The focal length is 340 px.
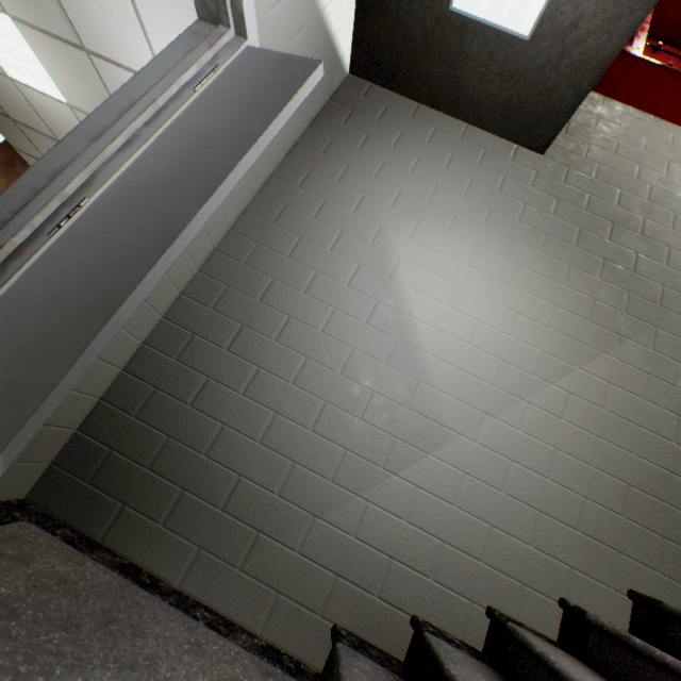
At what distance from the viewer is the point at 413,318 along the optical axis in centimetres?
199

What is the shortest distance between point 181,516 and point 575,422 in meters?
2.06

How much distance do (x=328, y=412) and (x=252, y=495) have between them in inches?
20.7

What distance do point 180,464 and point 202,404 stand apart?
29 cm

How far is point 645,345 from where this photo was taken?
6.73ft

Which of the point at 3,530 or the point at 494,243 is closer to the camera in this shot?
the point at 3,530

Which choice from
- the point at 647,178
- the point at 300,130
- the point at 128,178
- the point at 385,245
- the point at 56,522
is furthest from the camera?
the point at 647,178

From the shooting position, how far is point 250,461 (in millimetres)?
1657

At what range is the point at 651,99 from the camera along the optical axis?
2684 millimetres

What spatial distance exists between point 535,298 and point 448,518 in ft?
4.55

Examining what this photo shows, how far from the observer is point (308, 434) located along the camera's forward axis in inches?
67.7

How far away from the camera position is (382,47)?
2391mm

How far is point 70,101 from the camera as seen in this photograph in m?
4.55

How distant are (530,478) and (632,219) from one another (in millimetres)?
1990

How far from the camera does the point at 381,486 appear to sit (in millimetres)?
1667

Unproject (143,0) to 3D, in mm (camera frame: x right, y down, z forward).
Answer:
(-1647, -2837, 2842)

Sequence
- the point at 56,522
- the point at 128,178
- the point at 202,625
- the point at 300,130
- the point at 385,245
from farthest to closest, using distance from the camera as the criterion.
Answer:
the point at 300,130 → the point at 385,245 → the point at 56,522 → the point at 202,625 → the point at 128,178

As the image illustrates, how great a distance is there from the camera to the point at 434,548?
1.60m

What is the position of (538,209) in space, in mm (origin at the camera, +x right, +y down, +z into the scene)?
(1366, -905, 2344)

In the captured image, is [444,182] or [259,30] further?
[444,182]

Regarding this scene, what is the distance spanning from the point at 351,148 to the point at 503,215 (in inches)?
45.1

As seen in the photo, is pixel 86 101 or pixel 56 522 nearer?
pixel 56 522

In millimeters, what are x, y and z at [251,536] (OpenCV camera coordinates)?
(-405, 894, 1551)
